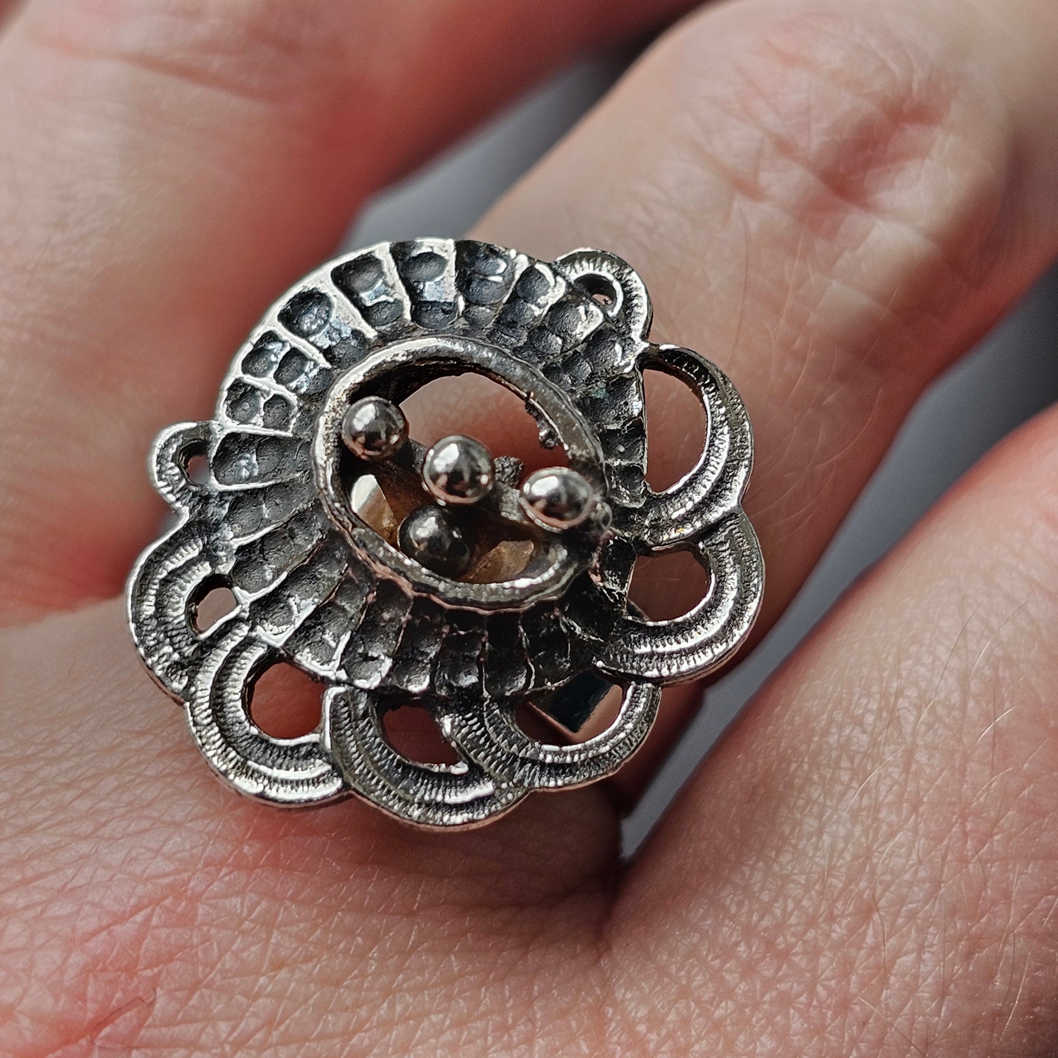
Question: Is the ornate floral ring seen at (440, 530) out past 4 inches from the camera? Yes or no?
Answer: No.

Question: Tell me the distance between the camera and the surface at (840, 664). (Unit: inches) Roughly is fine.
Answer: Roughly 3 inches.

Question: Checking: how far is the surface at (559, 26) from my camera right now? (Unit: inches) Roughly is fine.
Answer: 4 inches, roughly.

